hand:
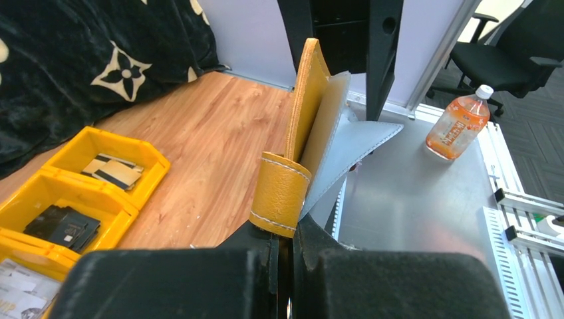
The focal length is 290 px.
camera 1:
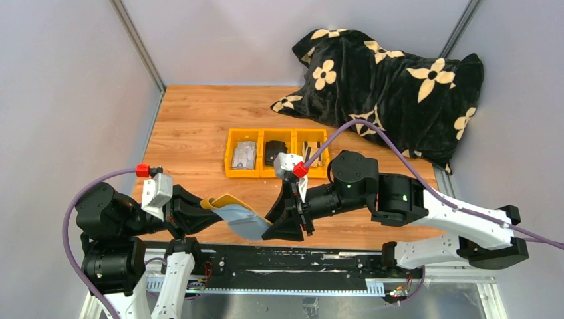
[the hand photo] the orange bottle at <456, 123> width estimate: 9.6 cm
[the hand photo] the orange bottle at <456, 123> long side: 20.0 cm
